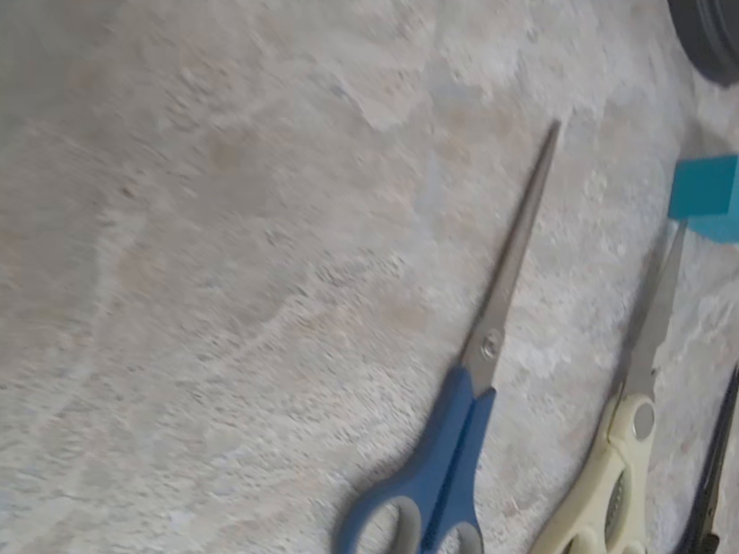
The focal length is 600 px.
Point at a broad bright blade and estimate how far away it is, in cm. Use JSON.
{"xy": [655, 327], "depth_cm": 26.2}
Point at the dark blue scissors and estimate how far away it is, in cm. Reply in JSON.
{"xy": [427, 492], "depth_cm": 19.6}
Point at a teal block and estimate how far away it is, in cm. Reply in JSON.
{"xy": [726, 196], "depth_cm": 25.1}
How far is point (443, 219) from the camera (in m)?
0.199
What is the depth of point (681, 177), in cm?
26.7
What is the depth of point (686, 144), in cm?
27.2
